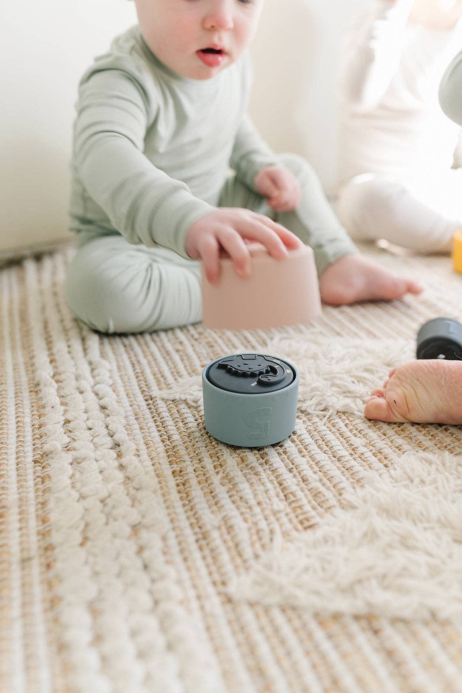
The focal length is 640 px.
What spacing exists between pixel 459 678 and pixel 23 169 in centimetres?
103

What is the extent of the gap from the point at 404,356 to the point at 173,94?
46cm

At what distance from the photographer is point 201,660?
38cm

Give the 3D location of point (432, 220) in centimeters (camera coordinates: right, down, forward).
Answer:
(37, -23, 117)

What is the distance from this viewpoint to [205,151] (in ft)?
3.13

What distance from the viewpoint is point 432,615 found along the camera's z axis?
16.1 inches

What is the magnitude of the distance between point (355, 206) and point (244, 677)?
39.3 inches

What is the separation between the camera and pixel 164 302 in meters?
0.86

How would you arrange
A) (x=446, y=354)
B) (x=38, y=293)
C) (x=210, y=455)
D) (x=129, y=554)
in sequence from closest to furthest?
(x=129, y=554), (x=210, y=455), (x=446, y=354), (x=38, y=293)

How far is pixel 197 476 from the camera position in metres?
0.56

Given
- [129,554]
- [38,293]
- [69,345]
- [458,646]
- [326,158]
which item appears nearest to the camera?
[458,646]

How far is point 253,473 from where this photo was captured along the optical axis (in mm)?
560

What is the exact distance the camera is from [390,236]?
1.21 m

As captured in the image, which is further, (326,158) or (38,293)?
(326,158)

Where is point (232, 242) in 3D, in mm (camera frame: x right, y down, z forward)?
(1, -84, 516)

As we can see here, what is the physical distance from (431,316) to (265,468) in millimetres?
460

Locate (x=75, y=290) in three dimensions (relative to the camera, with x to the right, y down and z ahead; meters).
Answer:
(-0.21, -0.08, 0.87)

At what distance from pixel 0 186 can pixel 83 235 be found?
0.87 feet

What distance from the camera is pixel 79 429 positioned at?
0.63m

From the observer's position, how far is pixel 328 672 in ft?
1.23

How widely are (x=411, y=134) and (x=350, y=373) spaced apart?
76 centimetres

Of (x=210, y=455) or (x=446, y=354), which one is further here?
(x=446, y=354)

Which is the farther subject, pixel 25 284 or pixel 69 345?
pixel 25 284
